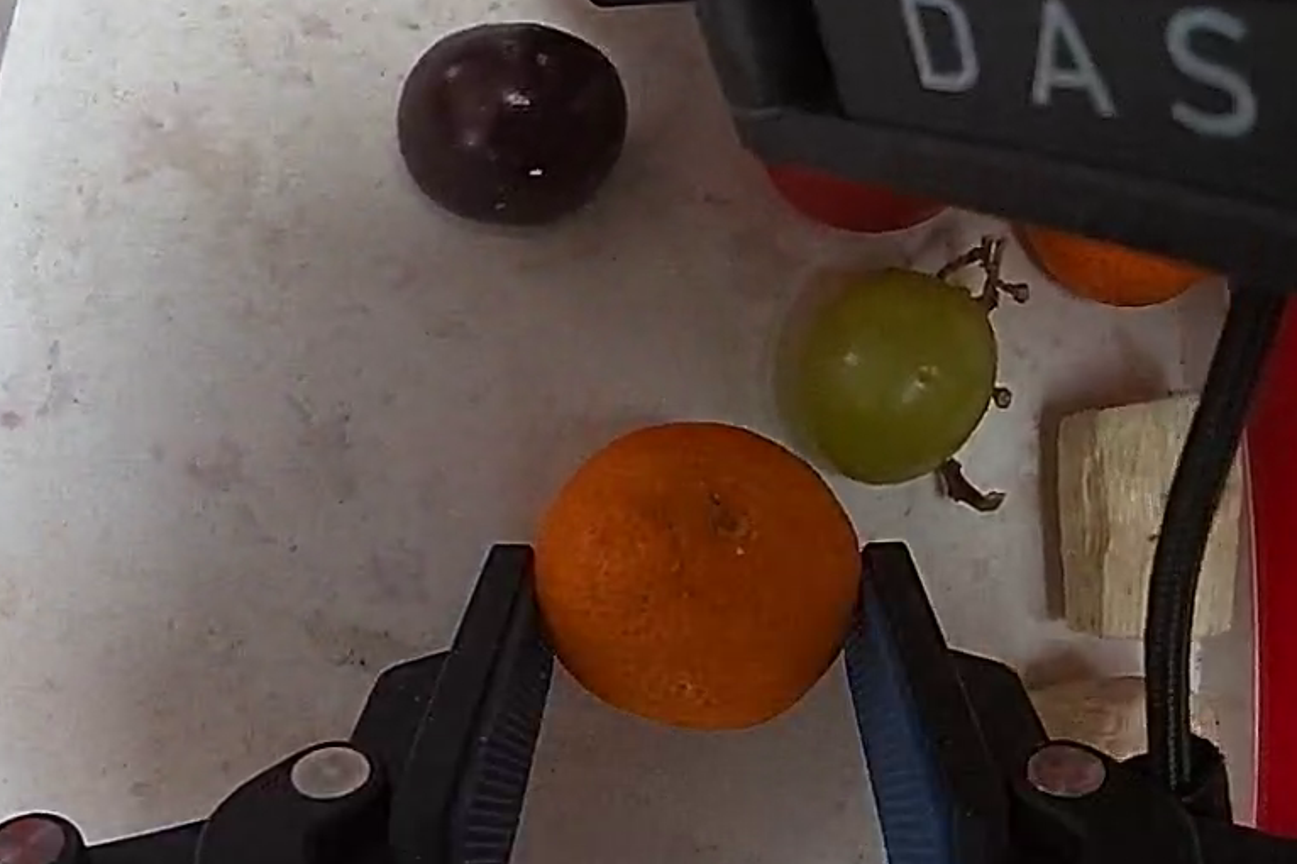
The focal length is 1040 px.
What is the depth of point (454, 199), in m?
0.124
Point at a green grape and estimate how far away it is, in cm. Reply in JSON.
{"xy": [884, 373], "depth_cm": 12.7}
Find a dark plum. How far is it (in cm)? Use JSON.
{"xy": [510, 124], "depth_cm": 11.8}
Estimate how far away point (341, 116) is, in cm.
13.5
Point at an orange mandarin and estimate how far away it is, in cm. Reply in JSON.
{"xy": [698, 570], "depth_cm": 10.1}
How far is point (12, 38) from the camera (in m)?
0.123
